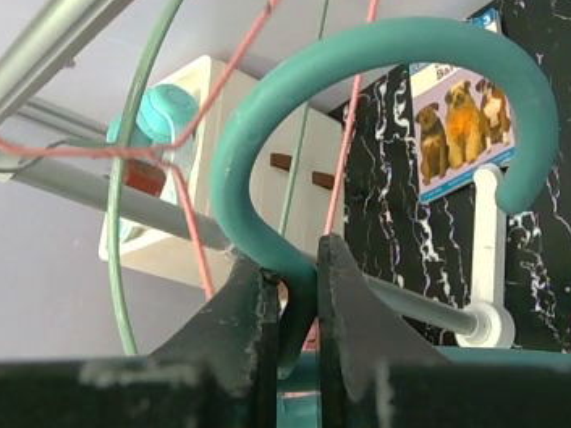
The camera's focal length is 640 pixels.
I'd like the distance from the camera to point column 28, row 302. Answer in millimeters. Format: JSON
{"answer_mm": 913}
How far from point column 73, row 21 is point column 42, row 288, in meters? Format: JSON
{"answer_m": 0.802}
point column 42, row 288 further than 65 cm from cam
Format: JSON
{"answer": true}
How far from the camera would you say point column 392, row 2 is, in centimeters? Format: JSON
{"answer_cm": 82.3}
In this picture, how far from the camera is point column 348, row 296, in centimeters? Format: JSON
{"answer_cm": 10.3}
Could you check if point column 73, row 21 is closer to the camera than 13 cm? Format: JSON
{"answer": false}
